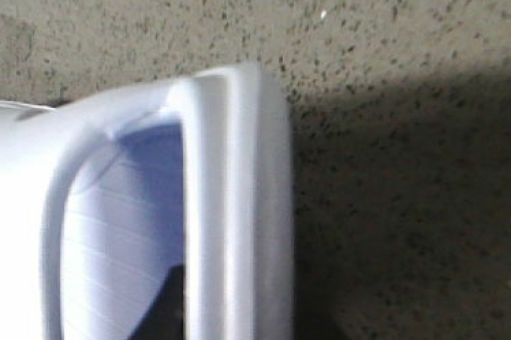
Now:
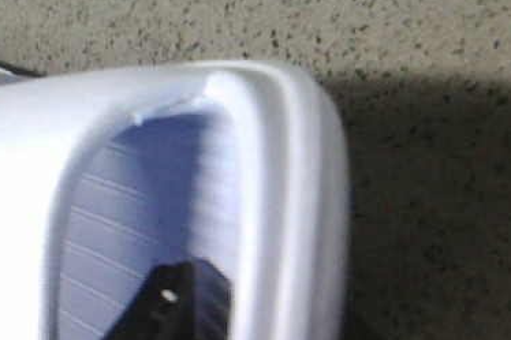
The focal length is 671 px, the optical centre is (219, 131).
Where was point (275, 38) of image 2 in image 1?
[282, 64]
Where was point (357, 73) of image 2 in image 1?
[348, 88]
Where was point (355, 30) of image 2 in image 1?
[345, 51]
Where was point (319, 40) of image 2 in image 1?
[316, 62]
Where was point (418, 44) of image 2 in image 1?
[394, 59]
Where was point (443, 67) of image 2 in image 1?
[414, 78]
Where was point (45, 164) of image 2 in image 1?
moved
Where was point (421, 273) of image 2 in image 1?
[406, 257]
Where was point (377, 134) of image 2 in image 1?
[366, 140]
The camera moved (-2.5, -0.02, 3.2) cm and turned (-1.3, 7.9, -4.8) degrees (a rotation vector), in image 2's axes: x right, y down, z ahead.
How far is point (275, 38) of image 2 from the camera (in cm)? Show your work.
Same point in image 1: (282, 64)
Lens distortion: small
With the camera's turn undone = (282, 64) rotated by (1.3, -7.9, 4.8) degrees = (195, 51)
Shift in x = 195 - 275 = -80 px
Pixels from centre = 195 - 219 = -24 px
Depth = (focal length * move right - pixels from centre * move ahead) / shift = (671 * (-2.5) - (-24) * 3.2) / (-80) = (-1677.5 - (-76.8)) / (-80) = -1600.7 / (-80) = 20.0 cm
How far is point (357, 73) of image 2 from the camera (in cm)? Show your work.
Same point in image 1: (348, 88)
Lens distortion: small
With the camera's turn undone = (348, 88) rotated by (1.3, -7.9, 4.8) degrees = (258, 80)
Shift in x = 258 - 357 = -99 px
Pixels from centre = 258 - 219 = 39 px
Depth = (focal length * move right - pixels from centre * move ahead) / shift = (671 * (-2.5) - 39 * 3.2) / (-99) = (-1677.5 - 124.8) / (-99) = -1802.3 / (-99) = 18.2 cm
